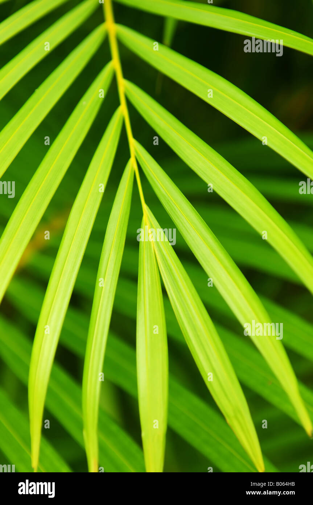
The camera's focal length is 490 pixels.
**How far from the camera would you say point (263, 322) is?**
0.308 m

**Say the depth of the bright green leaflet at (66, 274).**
0.334 m

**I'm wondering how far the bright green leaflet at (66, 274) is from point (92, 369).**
0.066 m

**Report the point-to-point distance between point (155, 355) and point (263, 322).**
0.073 m

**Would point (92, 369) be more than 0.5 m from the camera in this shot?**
no

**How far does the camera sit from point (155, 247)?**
0.347 m

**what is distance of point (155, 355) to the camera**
0.322 m

